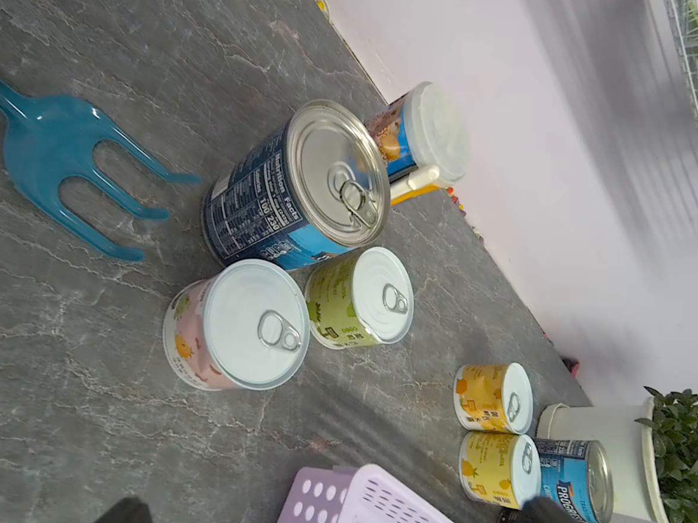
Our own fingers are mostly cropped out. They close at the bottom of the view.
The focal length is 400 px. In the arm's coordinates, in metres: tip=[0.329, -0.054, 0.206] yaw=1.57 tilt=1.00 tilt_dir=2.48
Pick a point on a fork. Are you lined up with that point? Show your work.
Fork: pixel (75, 169)
Spot straight below the gripper: (99, 452)
Gap right in the image: about -0.035 m
Gap up in the image: about 0.153 m
Image right, in the arm's axes = (cos(yaw), sin(yaw)) = (cos(1.57), sin(1.57)) = (0.001, 1.000)
Image up, in the arm's axes = (-sin(yaw), cos(yaw)) = (-1.000, 0.001)
Move = gap right * image right + gap up * image up = -0.035 * (0.001, 1.000) + 0.153 * (-1.000, 0.001) = (-0.153, -0.035) m
Goal = tip + move = (0.329, -0.054) + (-0.153, -0.035) = (0.176, -0.089) m
Length of the move = sqrt((-0.153)^2 + (-0.035)^2) = 0.157 m
Lined up (within 0.02 m)? 0.157 >= 0.02, so no
